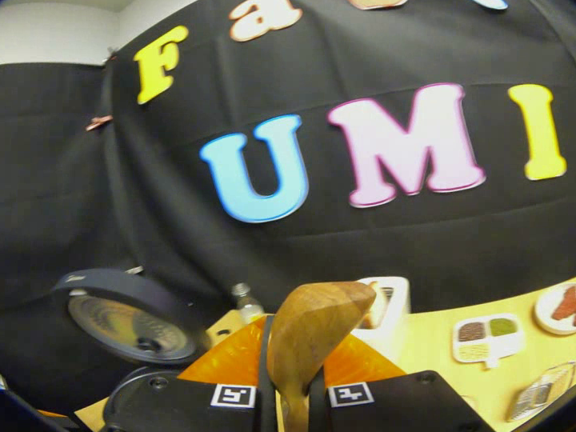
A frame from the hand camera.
Less than 2000 millimeters between the lens and pixel 279,285? Reply YES or NO.
=> YES
Camera distance of pixel 338,51? (Unit: millimetres)
=> 531 millimeters
Which is more close to camera, pixel 267,234 or pixel 425,178?
=> Pixel 425,178
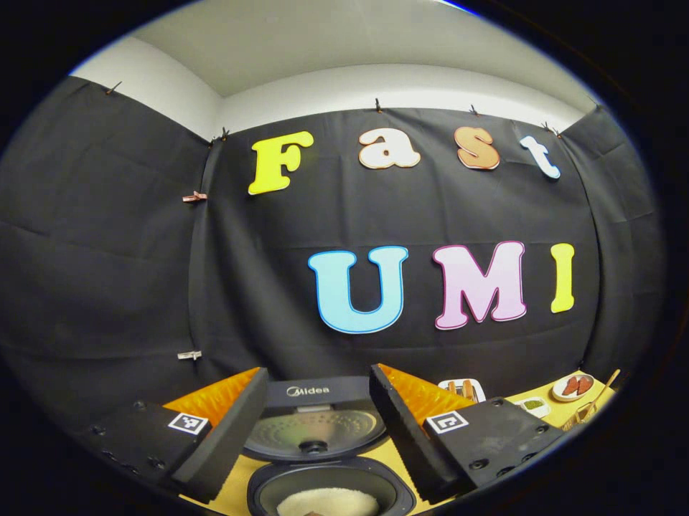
Less than 460 millimeters between the lens and pixel 218,378? Reply YES or NO.
=> NO
Camera distance of pixel 436,206? (Unit: millimetres)
=> 720 millimeters
Which is more close to camera, pixel 198,412 or pixel 263,177?
=> Pixel 198,412
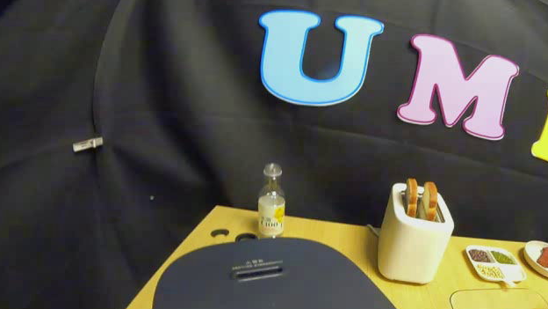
Less than 1000 millimeters between the lens and pixel 209,189? Reply YES or NO.
=> YES
Camera distance of pixel 283,55? (Unit: millimetres)
=> 719 millimeters
Which is more close to camera, pixel 479,287 or pixel 211,70?
=> Pixel 479,287
